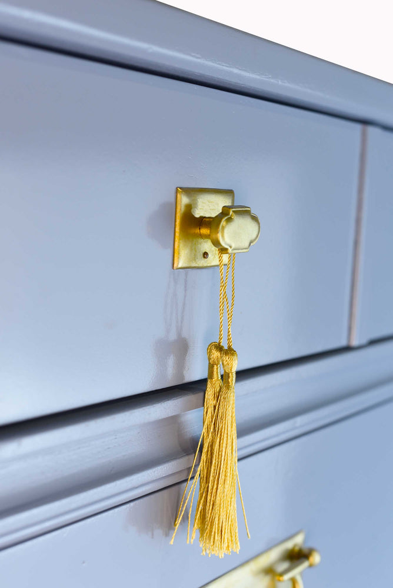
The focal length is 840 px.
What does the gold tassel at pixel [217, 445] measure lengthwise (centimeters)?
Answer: 16.0 centimeters
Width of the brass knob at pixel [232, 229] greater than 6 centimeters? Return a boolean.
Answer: false
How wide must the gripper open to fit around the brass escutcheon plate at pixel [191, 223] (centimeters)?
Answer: 4.3 centimeters
